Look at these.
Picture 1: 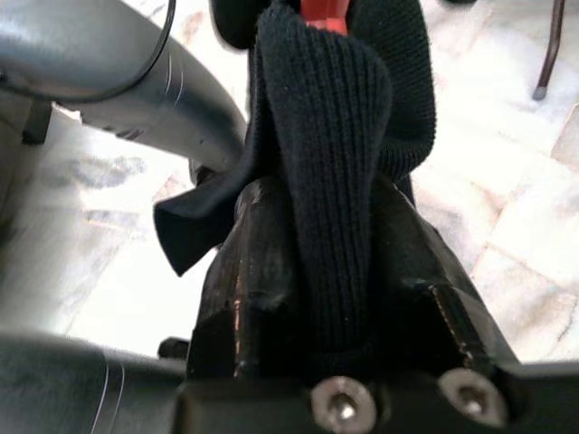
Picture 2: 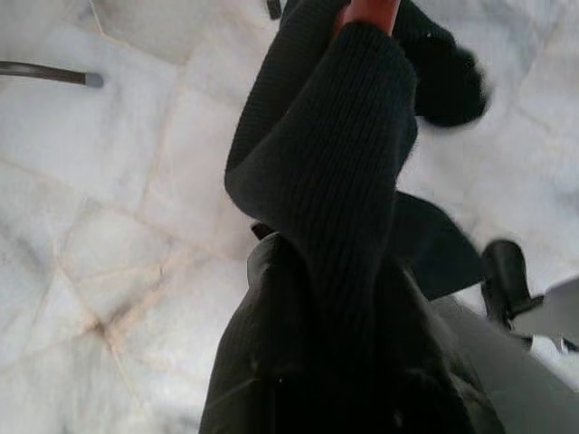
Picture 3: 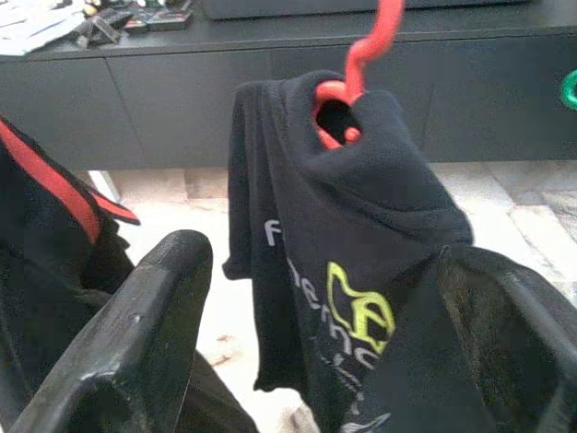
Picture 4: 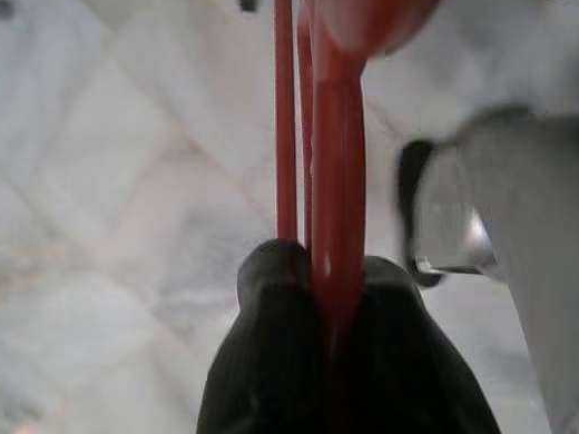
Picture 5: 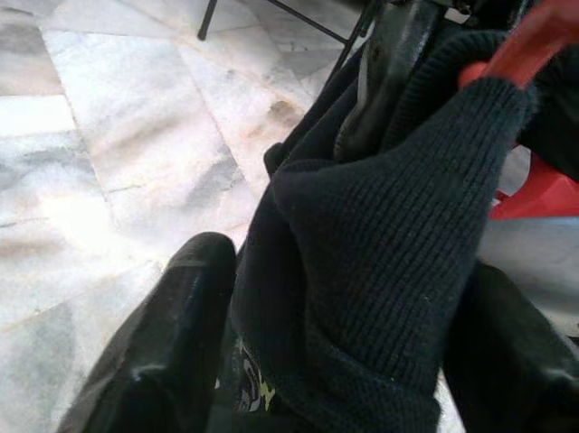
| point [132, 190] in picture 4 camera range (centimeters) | 67 |
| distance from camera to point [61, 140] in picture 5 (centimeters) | 86 |
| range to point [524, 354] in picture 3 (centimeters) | 7 |
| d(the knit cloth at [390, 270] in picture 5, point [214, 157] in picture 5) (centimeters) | 92 |
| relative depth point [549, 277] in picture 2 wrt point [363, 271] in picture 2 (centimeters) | 56 |
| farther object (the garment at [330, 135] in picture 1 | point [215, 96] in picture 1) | point [215, 96] in picture 1 |
